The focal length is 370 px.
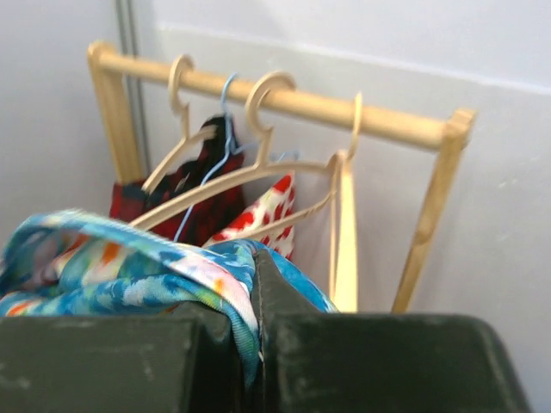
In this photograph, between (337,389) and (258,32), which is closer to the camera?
(337,389)

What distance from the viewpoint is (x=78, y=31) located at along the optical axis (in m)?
0.708

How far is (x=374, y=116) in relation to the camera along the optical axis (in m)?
0.349

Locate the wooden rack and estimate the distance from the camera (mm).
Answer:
(394,125), 341 mm

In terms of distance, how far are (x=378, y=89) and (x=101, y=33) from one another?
0.567 meters

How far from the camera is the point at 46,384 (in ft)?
0.100

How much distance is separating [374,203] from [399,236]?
0.223 ft

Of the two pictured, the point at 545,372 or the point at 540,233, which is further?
the point at 545,372

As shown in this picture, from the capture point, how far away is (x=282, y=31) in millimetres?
614

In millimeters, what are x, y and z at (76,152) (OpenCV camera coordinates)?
(-418, -113, 767)

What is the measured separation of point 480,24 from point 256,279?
19.63 inches

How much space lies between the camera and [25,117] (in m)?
0.669

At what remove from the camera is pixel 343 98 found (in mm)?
596

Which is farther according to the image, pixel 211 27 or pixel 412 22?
pixel 211 27

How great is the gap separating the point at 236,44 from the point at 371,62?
25.6cm

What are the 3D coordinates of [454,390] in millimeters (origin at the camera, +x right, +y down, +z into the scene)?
(15, 15, 32)

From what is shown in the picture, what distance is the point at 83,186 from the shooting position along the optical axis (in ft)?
2.637

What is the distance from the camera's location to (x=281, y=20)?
23.93 inches
